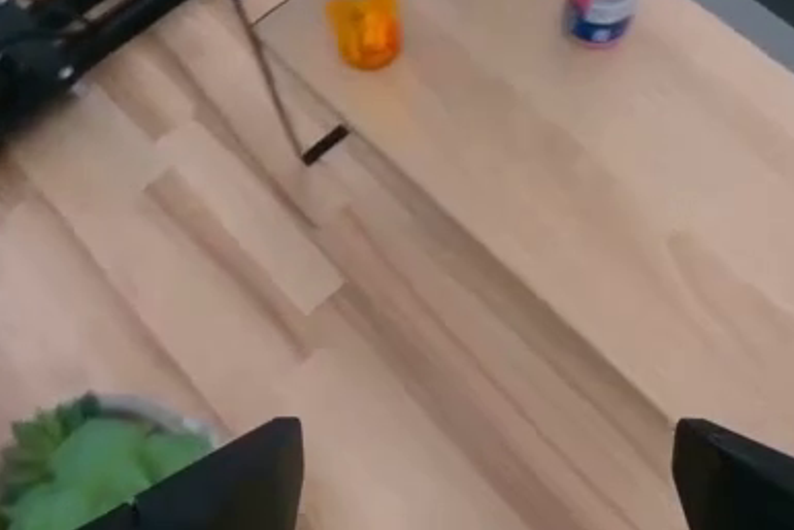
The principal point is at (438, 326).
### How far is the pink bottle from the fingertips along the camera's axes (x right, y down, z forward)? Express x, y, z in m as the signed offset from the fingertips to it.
(0.077, -0.186, 0.250)

